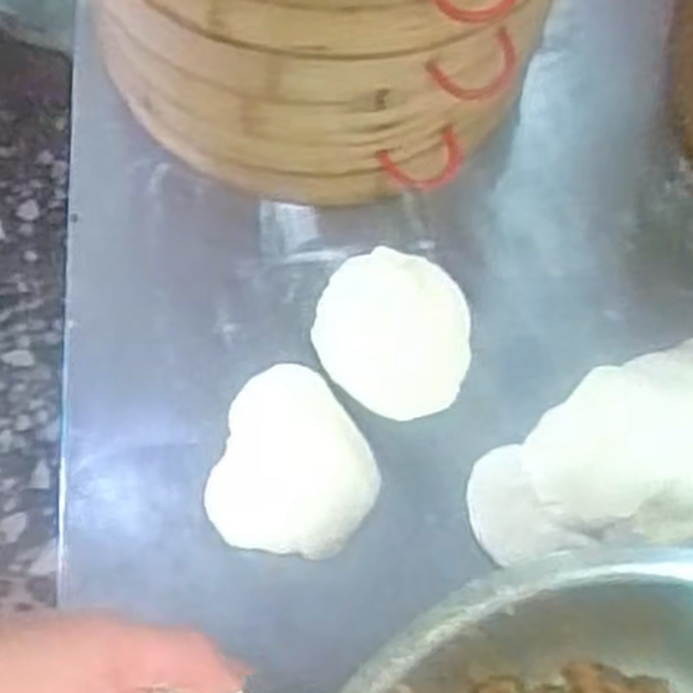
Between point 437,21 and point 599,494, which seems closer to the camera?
point 437,21

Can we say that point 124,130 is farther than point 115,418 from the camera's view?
Yes

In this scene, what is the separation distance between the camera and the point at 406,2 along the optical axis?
388 millimetres

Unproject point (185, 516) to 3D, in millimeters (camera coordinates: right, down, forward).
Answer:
(-70, 74, 468)

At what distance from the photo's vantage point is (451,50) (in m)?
0.43

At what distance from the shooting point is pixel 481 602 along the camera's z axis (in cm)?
39.0

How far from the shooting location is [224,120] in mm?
475

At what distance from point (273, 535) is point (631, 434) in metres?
0.16

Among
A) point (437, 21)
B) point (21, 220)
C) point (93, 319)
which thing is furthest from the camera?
point (21, 220)

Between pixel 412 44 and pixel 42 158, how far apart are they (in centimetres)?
112.1

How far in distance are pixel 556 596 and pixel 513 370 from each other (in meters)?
0.14

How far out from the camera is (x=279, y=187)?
51.5 centimetres

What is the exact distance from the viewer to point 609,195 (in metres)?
0.54

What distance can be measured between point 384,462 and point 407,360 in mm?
49

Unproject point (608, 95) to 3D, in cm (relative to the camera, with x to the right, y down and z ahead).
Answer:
(13.2, -12.6, 55.9)

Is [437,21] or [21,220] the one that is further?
[21,220]

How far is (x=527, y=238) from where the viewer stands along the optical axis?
0.53 meters

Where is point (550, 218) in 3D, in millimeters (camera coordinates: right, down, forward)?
(99, -62, 535)

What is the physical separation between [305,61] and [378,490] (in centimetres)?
18.6

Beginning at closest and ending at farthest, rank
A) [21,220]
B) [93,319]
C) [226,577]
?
[226,577] → [93,319] → [21,220]

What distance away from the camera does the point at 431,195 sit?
531 millimetres

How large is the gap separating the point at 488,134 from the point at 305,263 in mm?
110

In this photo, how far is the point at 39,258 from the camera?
1.40m
